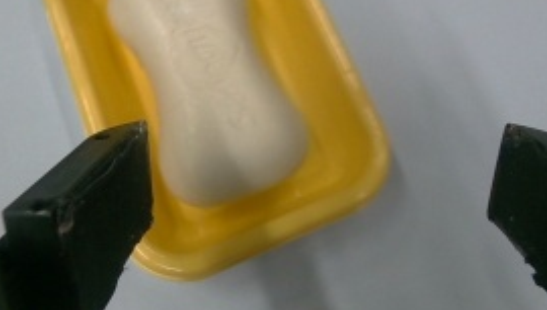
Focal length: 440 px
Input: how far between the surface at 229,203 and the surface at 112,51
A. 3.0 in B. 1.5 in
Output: A
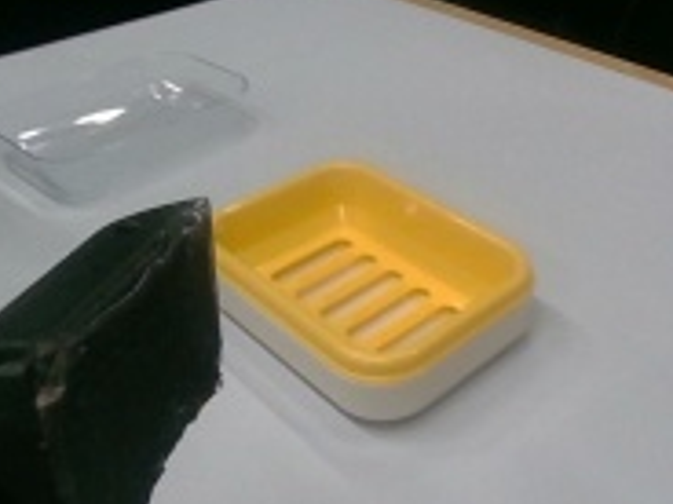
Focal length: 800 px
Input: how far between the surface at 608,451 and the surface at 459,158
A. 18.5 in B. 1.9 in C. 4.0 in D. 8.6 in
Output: D
